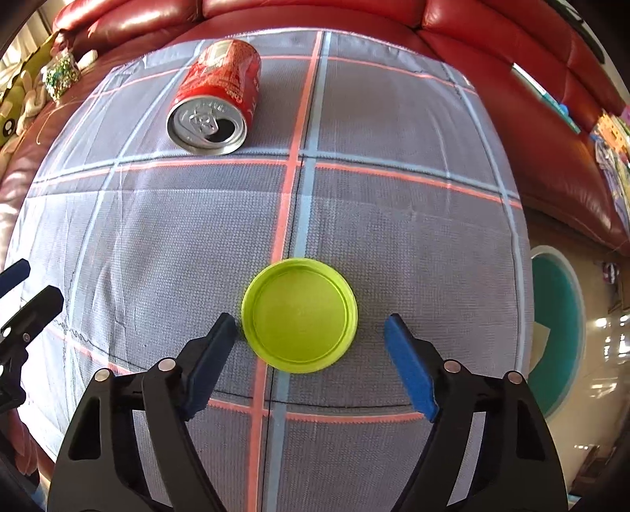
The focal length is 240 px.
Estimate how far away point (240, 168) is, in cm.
14.9
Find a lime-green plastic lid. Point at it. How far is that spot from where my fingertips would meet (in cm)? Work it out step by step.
Where the fingertips would meet: at (309, 322), depth ≈ 12.9 cm
Lime-green plastic lid: at (299, 315), depth ≈ 11.9 cm
Ahead = object depth - fingertip depth = 11.9 - 12.9 = -1.0 cm
Right of the fingertips ≈ -0.5 cm
Down from the fingertips ≈ -0.7 cm
Total distance = sqrt(ahead^2 + right^2 + down^2) = sqrt((-1.0)^2 + (-0.5)^2 + (-0.7)^2) = 1.3 cm
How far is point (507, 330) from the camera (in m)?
0.12
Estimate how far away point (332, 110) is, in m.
0.17
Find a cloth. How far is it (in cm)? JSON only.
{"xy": [414, 236], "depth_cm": 13.6}
